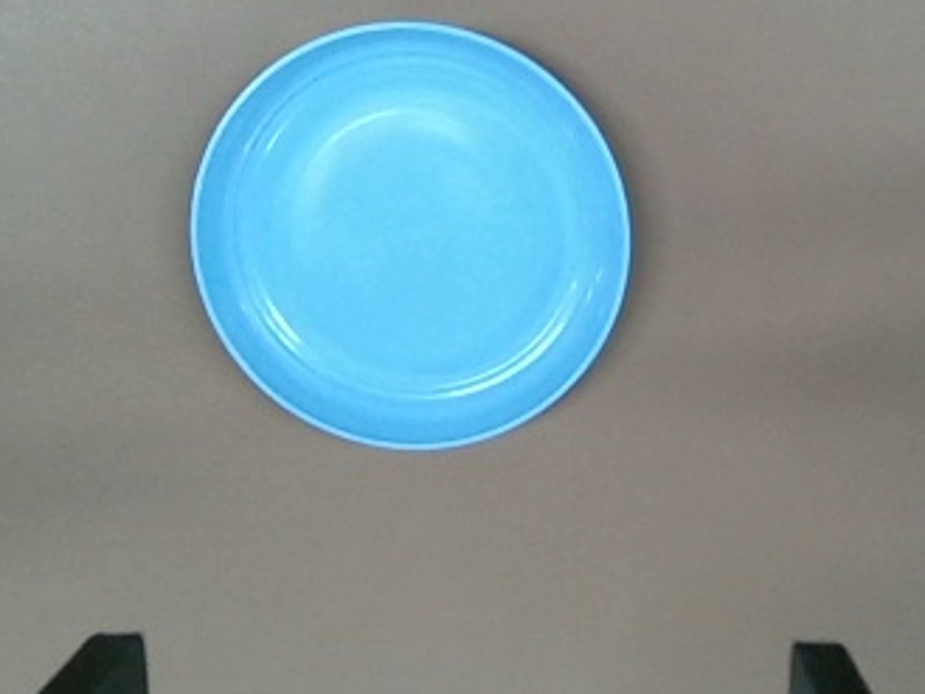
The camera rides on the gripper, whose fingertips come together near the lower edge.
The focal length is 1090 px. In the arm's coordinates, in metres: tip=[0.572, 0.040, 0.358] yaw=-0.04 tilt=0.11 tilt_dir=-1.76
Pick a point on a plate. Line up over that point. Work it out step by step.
Plate: pixel (414, 217)
Spot straight below the gripper: (530, 228)
Offset right in the picture ≈ -0.054 m
Offset up in the picture ≈ 0.005 m
Picture right, in the arm's axes = (cos(yaw), sin(yaw)) = (cos(-0.04), sin(-0.04)) = (0.999, -0.040)
Picture up, in the arm's axes = (-sin(yaw), cos(yaw)) = (0.040, 0.999)
Move = offset right · picture right + offset up · picture up = -0.054 · (0.999, -0.040) + 0.005 · (0.040, 0.999) = (-0.054, 0.007) m
New position = tip + move = (0.572, 0.040) + (-0.054, 0.007) = (0.518, 0.047) m
Distance to move = √((-0.054)² + 0.007²) = 0.054 m
Already lined up (within 0.02 m)? 0.054 ≥ 0.02, so no
